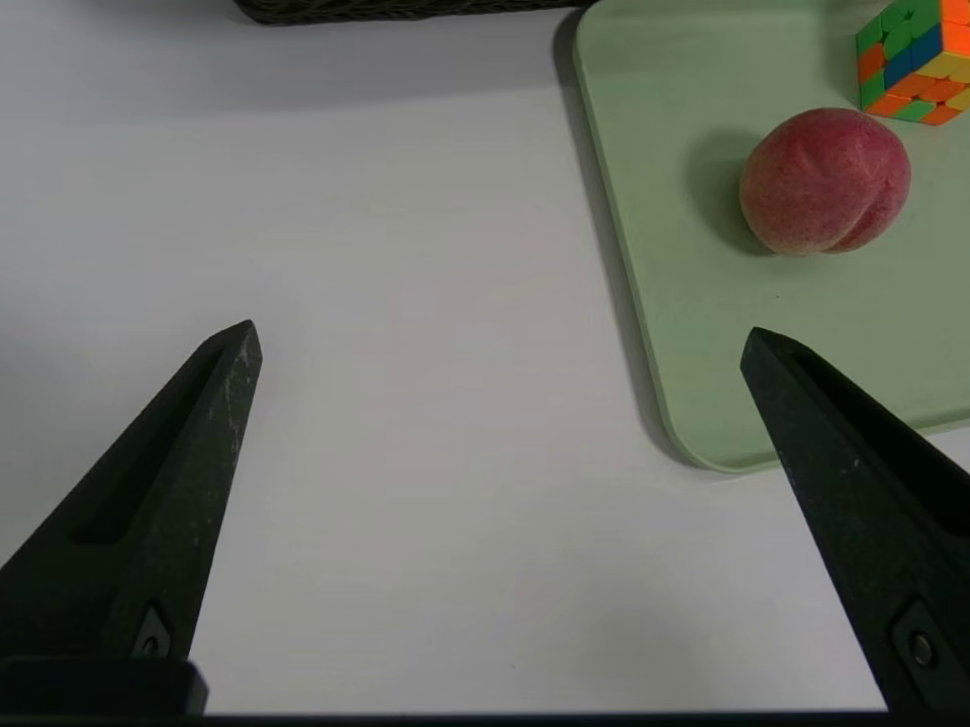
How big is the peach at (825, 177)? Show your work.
Physical size: about 6.7 cm
Edge pixels: (825, 108), (825, 250)
Size in the image = 250 - 108 = 142 px
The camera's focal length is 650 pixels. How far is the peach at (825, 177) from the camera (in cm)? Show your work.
Distance = focal length * physical size / size in the image = 650 * 6.7 / 142 = 30.7 cm
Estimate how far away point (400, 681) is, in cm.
27.9
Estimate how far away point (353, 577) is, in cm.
28.5
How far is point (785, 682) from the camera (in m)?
0.307
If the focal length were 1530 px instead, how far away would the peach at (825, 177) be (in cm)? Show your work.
Distance = focal length * physical size / size in the image = 1530 * 6.7 / 142 = 72.2 cm
